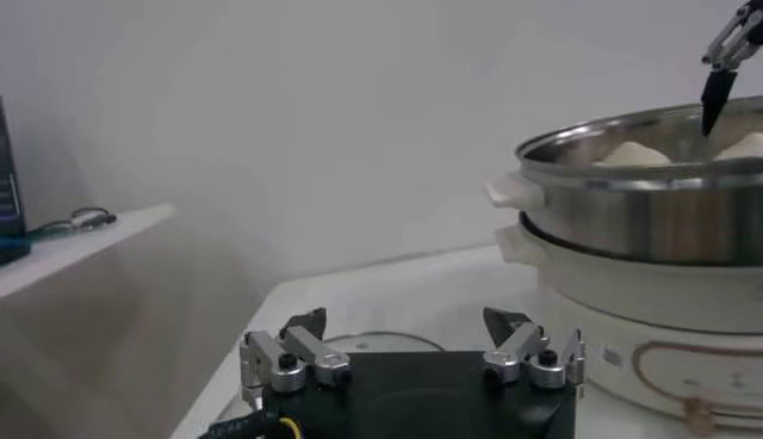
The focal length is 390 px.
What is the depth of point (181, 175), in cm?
74.0
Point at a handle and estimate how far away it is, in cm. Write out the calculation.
Pixel: (513, 191)
Endpoints: (484, 191), (543, 191)
Size in the image = 543 − 484 = 59 px
Real size ≈ 5.4 cm
Depth = focal length × real size ÷ size in the image = 390 × 5.4 ÷ 59 = 35.7 cm
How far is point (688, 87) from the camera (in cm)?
65.4
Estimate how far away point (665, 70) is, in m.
0.648
